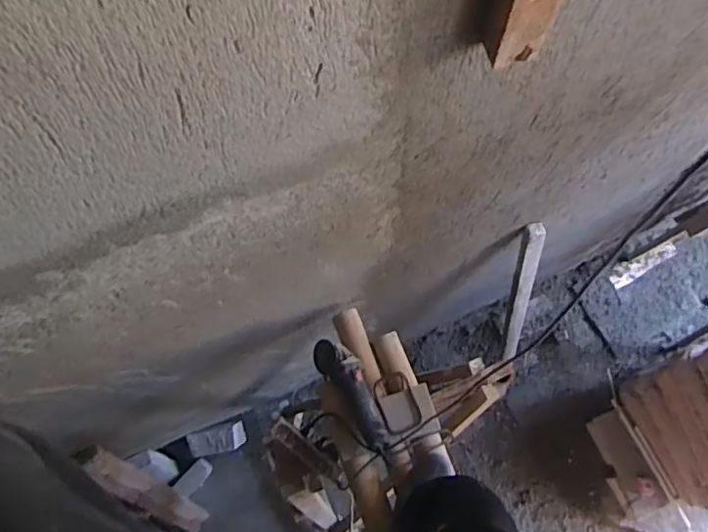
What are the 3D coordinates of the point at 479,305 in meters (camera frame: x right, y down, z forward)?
(0.619, 0.194, 2.815)

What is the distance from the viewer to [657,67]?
943mm

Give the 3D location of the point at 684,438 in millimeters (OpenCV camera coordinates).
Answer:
(1316, 688, 2231)

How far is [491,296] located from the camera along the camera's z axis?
277.1 cm

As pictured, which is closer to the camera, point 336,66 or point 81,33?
point 81,33

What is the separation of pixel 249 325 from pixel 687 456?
189.8 centimetres

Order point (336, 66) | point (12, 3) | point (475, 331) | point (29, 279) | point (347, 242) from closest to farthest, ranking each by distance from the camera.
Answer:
1. point (12, 3)
2. point (336, 66)
3. point (29, 279)
4. point (347, 242)
5. point (475, 331)

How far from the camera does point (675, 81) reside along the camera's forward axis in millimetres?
1027

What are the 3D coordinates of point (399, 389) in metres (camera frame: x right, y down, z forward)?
(0.116, 0.309, 1.451)

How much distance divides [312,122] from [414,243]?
2.080 feet

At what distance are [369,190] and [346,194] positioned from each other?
0.046m

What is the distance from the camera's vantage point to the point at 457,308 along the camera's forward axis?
2833mm

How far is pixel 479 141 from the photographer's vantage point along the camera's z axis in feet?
3.105

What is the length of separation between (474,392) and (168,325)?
792 millimetres

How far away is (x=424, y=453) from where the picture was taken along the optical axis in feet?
4.622

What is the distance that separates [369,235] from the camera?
114.6 centimetres

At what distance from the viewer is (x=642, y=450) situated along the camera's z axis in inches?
98.13

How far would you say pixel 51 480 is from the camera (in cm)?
24.3

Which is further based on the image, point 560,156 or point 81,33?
point 560,156

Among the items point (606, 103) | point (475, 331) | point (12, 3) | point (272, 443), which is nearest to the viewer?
point (12, 3)

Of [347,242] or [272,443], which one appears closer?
[347,242]

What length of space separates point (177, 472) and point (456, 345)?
1427mm

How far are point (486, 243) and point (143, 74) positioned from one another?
1182 millimetres
